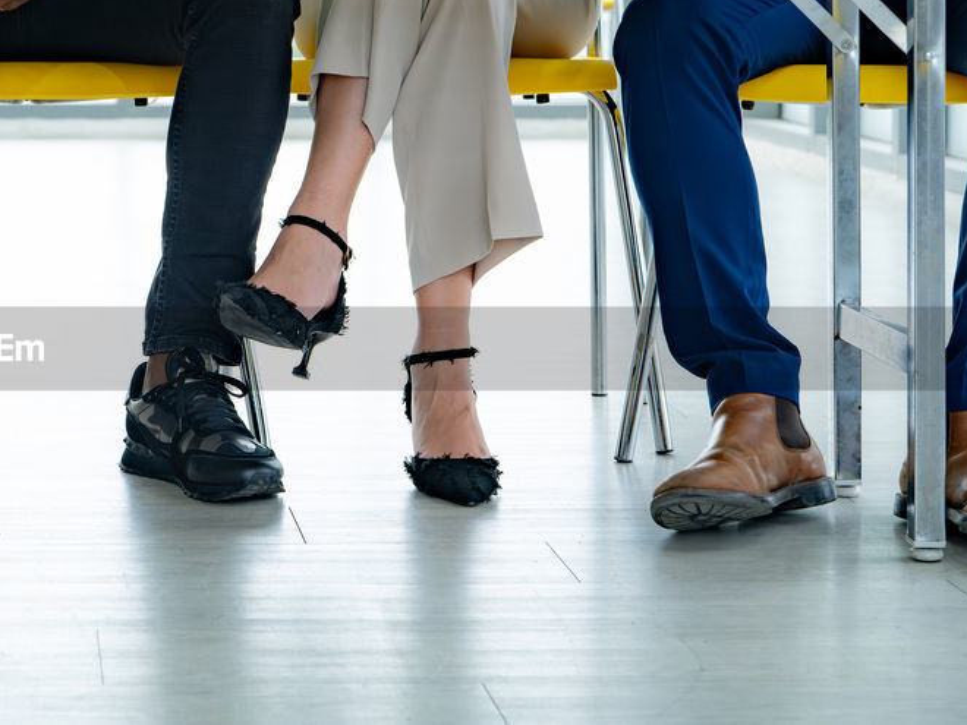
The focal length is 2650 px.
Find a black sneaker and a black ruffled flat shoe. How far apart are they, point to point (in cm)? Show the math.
Black sneaker: at (197, 435), depth ≈ 300.5 cm
Black ruffled flat shoe: at (284, 312), depth ≈ 295.3 cm
Gap across the image ≈ 16.9 cm
Depth gap = 300.5 - 295.3 = 5.2 cm
Distance = sqrt(gap across the image^2 + depth gap^2) = sqrt(16.9^2 + 5.2^2) = 17.7 cm
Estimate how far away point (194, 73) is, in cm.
304.5
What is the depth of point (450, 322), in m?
3.059
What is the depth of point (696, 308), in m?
2.975
